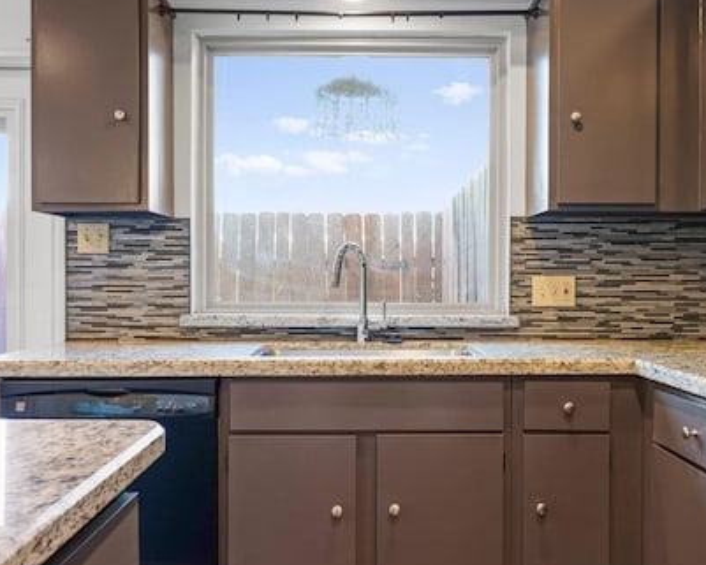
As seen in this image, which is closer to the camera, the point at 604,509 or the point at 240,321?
the point at 604,509

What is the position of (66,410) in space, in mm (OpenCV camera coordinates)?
(-787, 352, 1944)

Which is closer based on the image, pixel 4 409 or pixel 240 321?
pixel 4 409

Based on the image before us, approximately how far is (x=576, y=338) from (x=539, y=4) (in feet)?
3.77

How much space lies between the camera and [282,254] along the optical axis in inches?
104

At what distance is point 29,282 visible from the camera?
259 cm

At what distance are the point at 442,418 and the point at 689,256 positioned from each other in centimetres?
119

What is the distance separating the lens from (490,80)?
2.63 metres

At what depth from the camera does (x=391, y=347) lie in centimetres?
242

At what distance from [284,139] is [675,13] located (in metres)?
1.36

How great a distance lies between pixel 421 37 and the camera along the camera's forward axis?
2.58 metres

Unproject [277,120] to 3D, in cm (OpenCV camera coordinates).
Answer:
(-28, -60, 264)

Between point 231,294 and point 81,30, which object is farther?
point 231,294

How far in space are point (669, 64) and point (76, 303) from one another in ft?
7.02

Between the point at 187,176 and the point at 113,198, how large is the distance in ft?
1.14

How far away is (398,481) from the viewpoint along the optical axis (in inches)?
77.9

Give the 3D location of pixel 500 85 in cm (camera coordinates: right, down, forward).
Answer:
(54, -72, 260)

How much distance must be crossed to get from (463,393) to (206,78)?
1.49 meters

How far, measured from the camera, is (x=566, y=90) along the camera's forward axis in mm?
2253

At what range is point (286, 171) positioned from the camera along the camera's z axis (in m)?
2.64

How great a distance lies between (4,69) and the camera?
8.47ft
